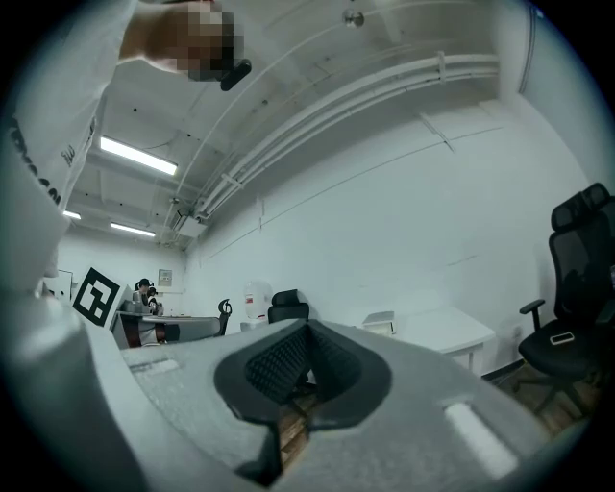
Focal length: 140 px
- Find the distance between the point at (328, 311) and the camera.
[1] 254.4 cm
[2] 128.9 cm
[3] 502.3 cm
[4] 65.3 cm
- [2]
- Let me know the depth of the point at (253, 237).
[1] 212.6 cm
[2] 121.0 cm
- [1]
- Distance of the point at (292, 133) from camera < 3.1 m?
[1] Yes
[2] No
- [1]
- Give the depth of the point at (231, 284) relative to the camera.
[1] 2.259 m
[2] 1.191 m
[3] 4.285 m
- [1]
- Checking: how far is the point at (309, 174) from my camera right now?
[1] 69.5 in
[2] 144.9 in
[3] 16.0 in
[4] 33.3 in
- [1]
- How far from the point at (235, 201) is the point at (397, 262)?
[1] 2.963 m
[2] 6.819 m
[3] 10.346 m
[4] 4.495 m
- [1]
